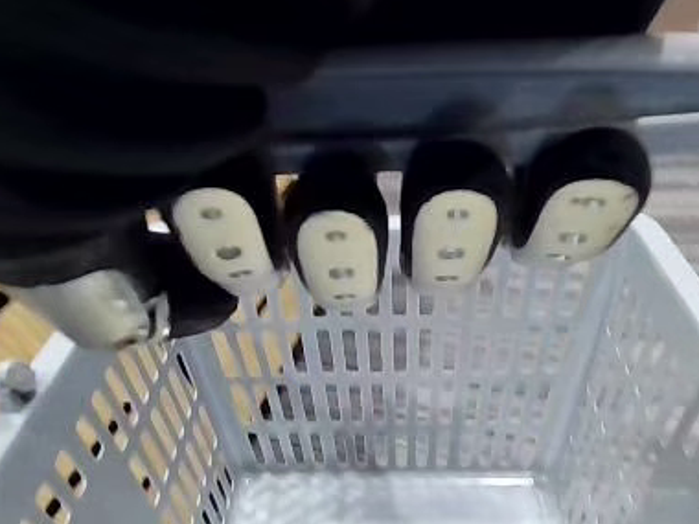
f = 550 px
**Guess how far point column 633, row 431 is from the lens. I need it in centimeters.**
Roughly 24.4 cm.

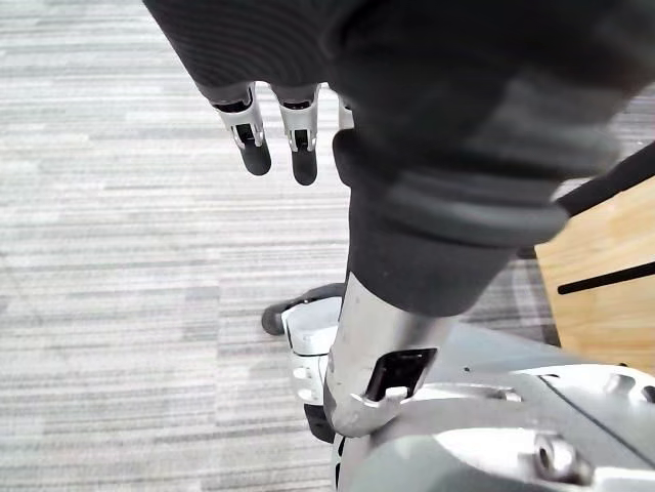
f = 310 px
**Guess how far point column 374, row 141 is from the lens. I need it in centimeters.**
Roughly 5.4 cm.

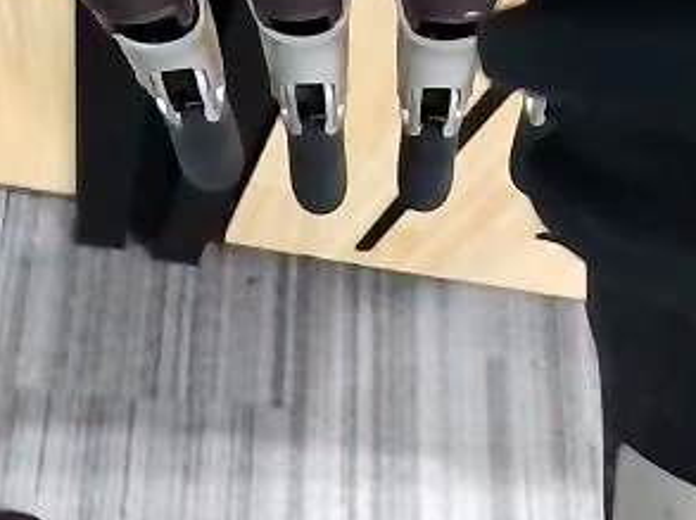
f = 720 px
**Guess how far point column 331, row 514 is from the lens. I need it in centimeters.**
Roughly 62.2 cm.

